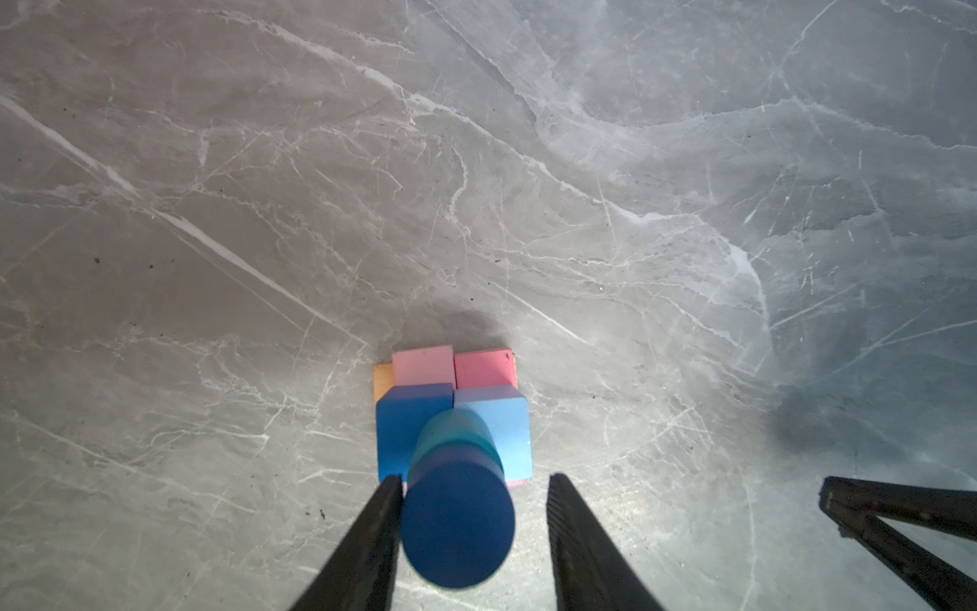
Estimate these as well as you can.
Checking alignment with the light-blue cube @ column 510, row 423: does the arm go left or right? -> Hmm, right.
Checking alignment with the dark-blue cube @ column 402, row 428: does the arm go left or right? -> Hmm, left.
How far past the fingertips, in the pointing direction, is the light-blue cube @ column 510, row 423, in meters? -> Estimated 0.039 m.
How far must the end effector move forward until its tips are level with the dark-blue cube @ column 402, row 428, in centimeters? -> About 3.6 cm.
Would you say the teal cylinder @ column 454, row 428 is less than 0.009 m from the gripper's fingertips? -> No.
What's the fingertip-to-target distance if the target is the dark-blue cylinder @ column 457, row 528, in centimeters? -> Distance is 0.9 cm.
